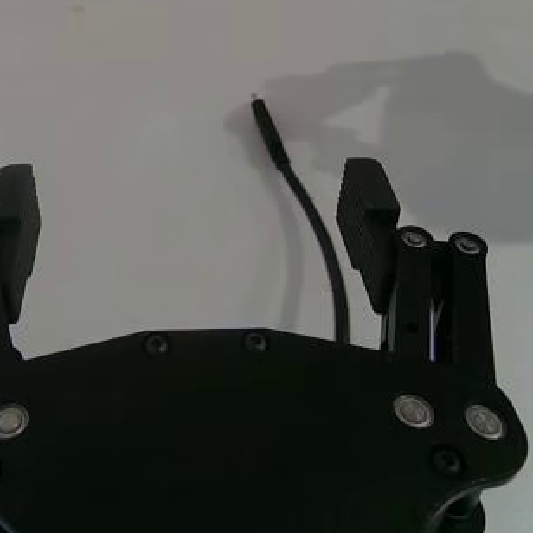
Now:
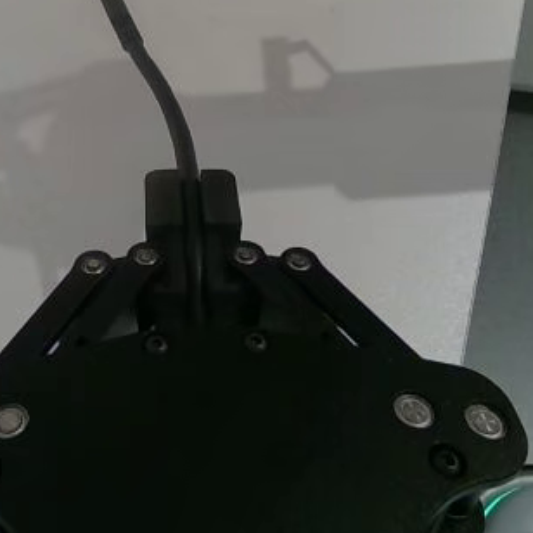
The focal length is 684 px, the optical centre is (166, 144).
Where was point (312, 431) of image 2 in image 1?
on the gripper
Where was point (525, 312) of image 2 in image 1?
out of view
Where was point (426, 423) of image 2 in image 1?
on the gripper
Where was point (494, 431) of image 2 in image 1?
on the gripper
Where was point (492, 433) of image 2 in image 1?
on the gripper
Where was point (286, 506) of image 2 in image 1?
on the gripper
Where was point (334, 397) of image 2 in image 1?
on the gripper
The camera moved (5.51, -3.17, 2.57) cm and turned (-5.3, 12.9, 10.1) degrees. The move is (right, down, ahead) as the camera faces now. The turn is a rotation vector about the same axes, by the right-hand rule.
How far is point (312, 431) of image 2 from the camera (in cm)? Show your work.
In image 1: it moves with the camera, so can't triangulate
Depth ≈ 10.4 cm
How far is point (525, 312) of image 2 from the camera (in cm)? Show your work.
In image 1: out of view, so can't triangulate
Depth ≈ 103.0 cm
